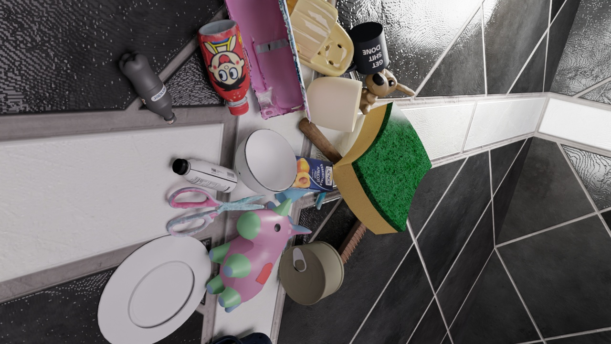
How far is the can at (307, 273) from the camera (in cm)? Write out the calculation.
Endpoints: (278, 273), (344, 273)
Actual span ≈ 14.5 cm
Apparent span = 344 - 278 = 66 px
Focal length ≈ 440 px
Distance from the camera = focal length · actual span / apparent span = 440 · 14.5 / 66 = 96.7 cm
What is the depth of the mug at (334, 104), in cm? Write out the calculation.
Endpoints: (306, 97), (360, 97)
Actual span ≈ 10.3 cm
Apparent span = 360 - 306 = 54 px
Distance from the camera = focal length · actual span / apparent span = 440 · 10.3 / 54 = 83.9 cm
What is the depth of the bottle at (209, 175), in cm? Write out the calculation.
Endpoints: (172, 164), (237, 183)
Actual span ≈ 10.8 cm
Apparent span = √((237 - 172)² + (183 - 164)²) = 68 px
Distance from the camera = focal length · actual span / apparent span = 440 · 10.8 / 68 = 69.9 cm
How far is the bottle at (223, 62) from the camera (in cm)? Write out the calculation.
Endpoints: (214, 21), (240, 115)
Actual span ≈ 14.5 cm
Apparent span = √((240 - 214)² + (115 - 21)²) = 98 px
Distance from the camera = focal length · actual span / apparent span = 440 · 14.5 / 98 = 65.1 cm
